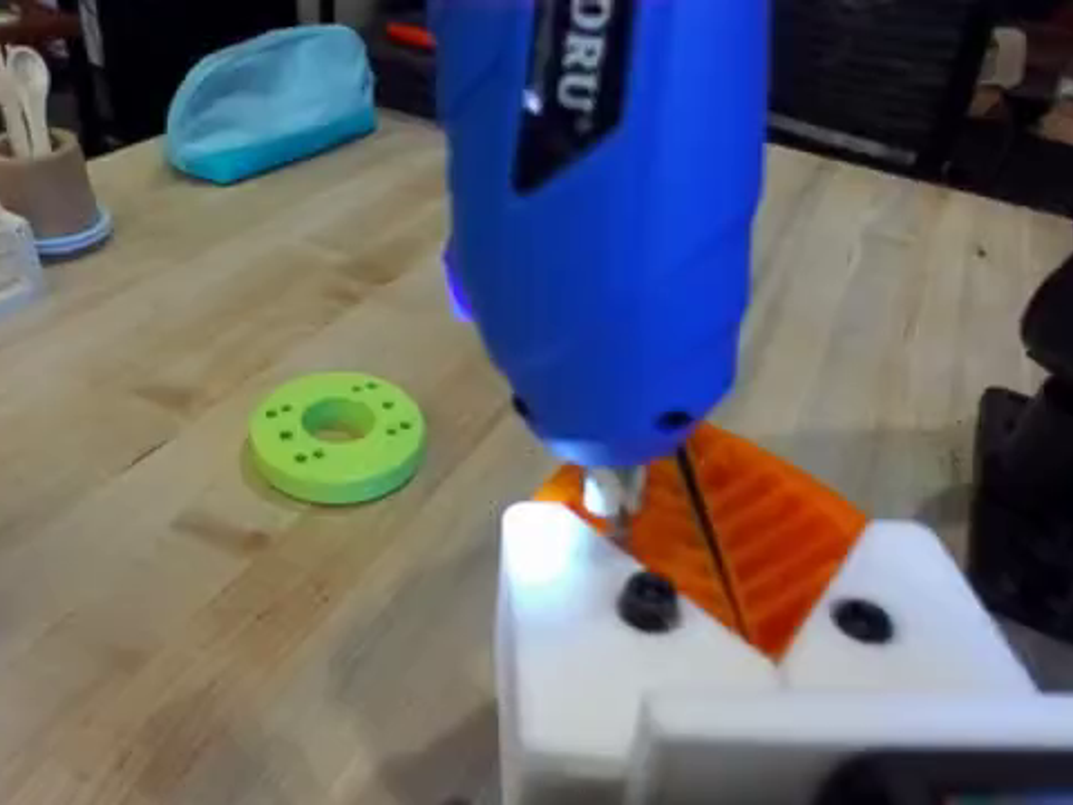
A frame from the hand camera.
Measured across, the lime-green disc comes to 3.3 inches.
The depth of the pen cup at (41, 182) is 20.7 inches.
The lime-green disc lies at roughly 17.1 inches from the camera.
